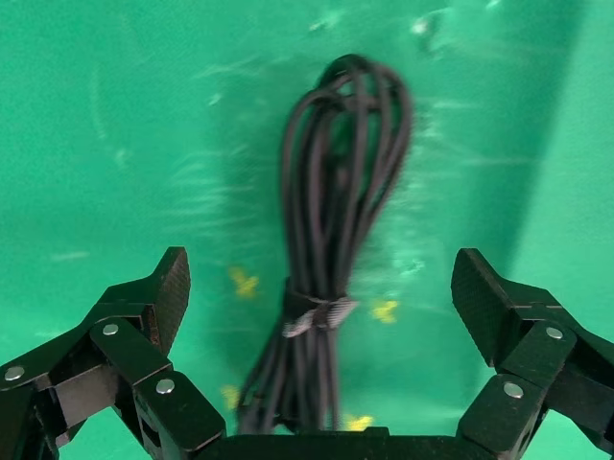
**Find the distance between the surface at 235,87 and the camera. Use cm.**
19.3

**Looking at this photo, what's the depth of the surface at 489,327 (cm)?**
13.1

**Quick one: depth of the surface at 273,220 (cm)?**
21.1

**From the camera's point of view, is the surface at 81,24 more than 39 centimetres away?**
No.

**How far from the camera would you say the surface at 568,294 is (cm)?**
21.6

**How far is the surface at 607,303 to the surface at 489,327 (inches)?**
5.0

